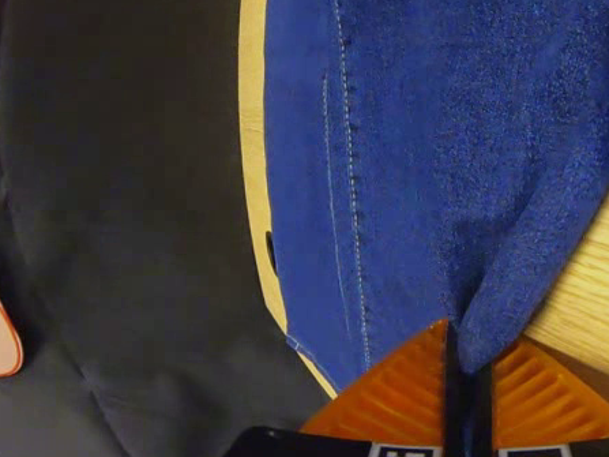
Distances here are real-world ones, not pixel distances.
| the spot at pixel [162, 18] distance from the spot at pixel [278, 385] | 62.2 centimetres |
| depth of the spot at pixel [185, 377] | 64.4 centimetres |
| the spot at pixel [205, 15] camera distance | 52.2 centimetres |
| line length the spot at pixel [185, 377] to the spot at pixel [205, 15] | 58.6 centimetres |
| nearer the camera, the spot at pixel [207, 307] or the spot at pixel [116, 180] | the spot at pixel [116, 180] |
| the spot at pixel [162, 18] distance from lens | 49.8 centimetres |
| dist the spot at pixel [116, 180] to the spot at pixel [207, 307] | 24.1 centimetres |
